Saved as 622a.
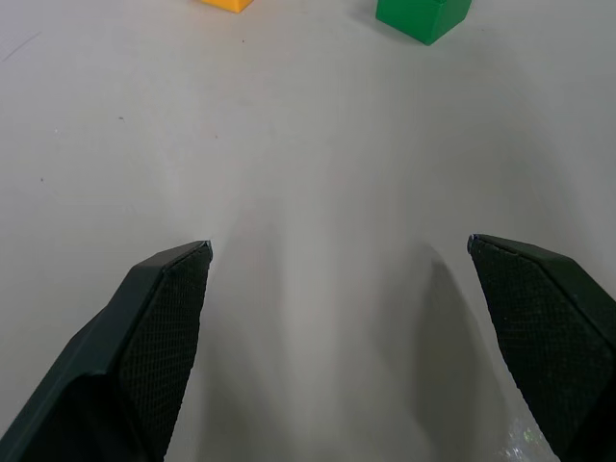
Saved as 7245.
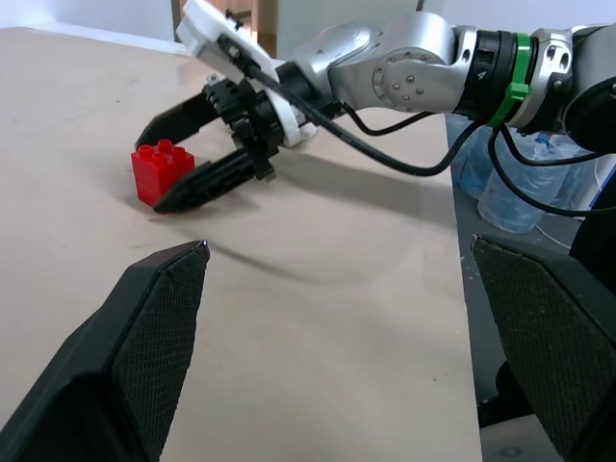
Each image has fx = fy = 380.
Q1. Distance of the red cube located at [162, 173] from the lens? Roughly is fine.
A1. approx. 24 centimetres

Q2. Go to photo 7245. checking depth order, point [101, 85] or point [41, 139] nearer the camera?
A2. point [41, 139]

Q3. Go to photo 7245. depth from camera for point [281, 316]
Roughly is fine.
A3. approx. 21 centimetres

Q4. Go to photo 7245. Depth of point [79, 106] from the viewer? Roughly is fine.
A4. approx. 41 centimetres

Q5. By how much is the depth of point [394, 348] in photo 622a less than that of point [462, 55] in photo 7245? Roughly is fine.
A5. 15 centimetres

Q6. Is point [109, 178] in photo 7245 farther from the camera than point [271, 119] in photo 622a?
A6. yep

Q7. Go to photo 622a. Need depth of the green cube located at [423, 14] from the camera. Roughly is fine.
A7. approx. 16 centimetres

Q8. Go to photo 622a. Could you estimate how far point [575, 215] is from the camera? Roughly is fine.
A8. approx. 12 centimetres

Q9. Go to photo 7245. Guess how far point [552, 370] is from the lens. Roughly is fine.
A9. approx. 7 centimetres

